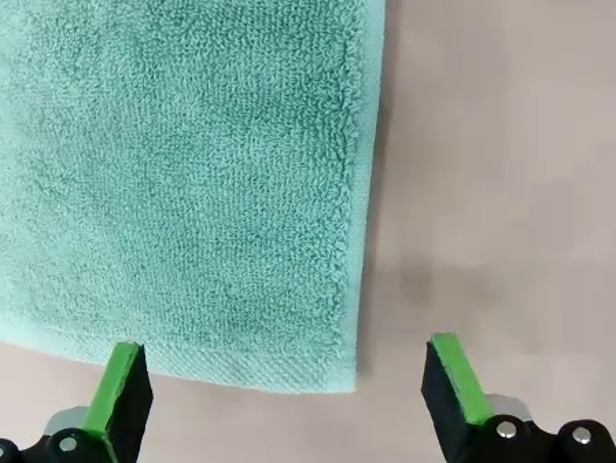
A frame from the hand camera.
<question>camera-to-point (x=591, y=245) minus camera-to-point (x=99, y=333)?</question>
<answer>Approximately -0.042m.</answer>
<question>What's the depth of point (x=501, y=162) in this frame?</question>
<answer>Approximately 0.138m.</answer>
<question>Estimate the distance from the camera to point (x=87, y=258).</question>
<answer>Approximately 0.171m.</answer>
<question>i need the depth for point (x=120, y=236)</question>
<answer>Approximately 0.165m.</answer>
